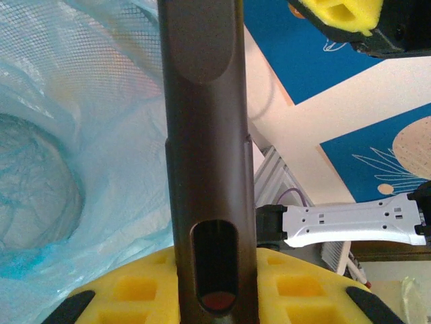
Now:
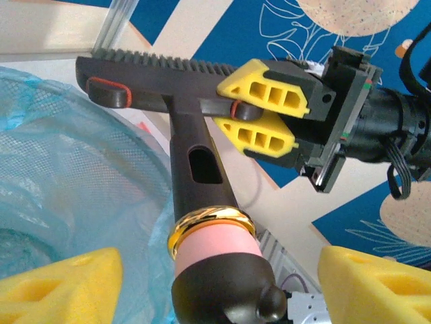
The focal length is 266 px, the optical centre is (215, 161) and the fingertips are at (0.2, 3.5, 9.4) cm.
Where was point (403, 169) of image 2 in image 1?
out of view
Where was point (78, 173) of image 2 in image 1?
[83, 57]
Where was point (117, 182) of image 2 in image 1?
[129, 73]
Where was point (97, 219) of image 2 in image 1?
[106, 113]
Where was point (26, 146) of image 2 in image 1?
[17, 14]
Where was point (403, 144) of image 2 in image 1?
out of view
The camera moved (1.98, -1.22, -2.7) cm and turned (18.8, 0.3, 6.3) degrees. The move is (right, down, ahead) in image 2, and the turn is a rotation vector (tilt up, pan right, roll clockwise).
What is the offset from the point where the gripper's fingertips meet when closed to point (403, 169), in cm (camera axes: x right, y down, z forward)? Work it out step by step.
Match in image 1: out of view, so can't triangulate
Depth ≈ 17.6 cm
Right of the camera ≈ 12.6 cm
Down from the camera ≈ 0.5 cm
From the fingertips = (right, down, depth) − fingertips = (12.6, 0.5, 17.6) − (0.2, 3.5, 9.4) = (12.4, -3.0, 8.2) cm
Between the fingers? no
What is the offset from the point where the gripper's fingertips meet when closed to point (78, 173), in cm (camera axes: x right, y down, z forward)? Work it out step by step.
Match in image 1: (83, 57)
Lens distortion: small, but the shift is too small to rely on once the turn is undone
Depth ≈ 29.3 cm
Right of the camera ≈ -15.3 cm
Down from the camera ≈ 1.3 cm
From the fingertips = (right, down, depth) − fingertips = (-15.3, 1.3, 29.3) − (0.2, 3.5, 9.4) = (-15.5, -2.2, 19.9) cm
Between the fingers? no
